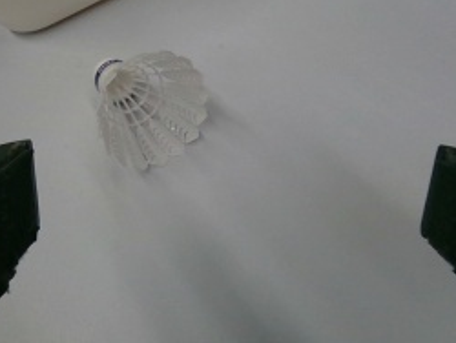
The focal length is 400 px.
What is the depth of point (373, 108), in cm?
22.6
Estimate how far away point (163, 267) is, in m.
0.19
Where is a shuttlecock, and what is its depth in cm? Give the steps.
Pixel: (150, 106)
Endpoints: (99, 120), (207, 100)
Span in pixels = sqrt((207 - 99)^2 + (120 - 100)^2) = 110 px
Actual span ≈ 6.6 cm
Distance = focal length * actual span / span in pixels = 400 * 6.6 / 110 = 24.0 cm
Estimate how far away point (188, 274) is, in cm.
18.2
